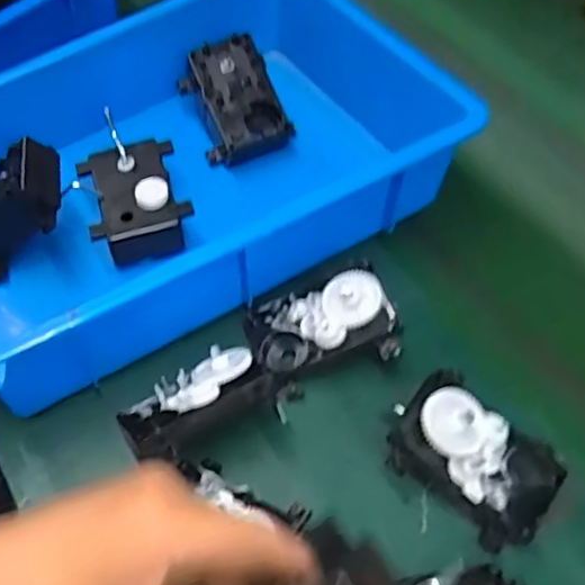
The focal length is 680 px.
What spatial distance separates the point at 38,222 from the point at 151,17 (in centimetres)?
21.2

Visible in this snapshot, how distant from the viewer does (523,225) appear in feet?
2.15

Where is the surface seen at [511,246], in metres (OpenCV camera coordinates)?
(0.188, -0.038, 0.659)

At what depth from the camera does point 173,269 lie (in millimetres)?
440

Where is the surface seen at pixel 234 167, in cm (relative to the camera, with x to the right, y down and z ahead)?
(-5.5, -11.1, 62.1)

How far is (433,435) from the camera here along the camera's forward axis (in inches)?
16.97

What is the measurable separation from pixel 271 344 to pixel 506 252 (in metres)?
0.27

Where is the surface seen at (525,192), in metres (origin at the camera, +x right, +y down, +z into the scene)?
(0.198, -0.084, 0.655)

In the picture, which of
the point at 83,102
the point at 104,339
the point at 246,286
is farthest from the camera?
the point at 83,102

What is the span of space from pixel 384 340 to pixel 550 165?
29.0 centimetres

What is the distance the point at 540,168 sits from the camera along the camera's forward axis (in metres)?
0.66

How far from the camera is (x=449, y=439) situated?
431mm

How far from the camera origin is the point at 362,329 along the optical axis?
0.48 m

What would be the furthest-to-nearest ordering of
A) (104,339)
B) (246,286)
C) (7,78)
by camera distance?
(7,78) > (246,286) > (104,339)

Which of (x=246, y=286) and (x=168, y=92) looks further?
(x=168, y=92)

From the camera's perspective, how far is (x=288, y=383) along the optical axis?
0.49 metres

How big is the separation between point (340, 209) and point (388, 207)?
0.05 meters

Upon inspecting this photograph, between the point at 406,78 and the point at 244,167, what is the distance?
0.519 ft

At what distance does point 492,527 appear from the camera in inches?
17.10

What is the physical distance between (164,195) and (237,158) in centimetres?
10.2

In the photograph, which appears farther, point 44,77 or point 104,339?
point 44,77

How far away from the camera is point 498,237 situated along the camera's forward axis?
656 mm
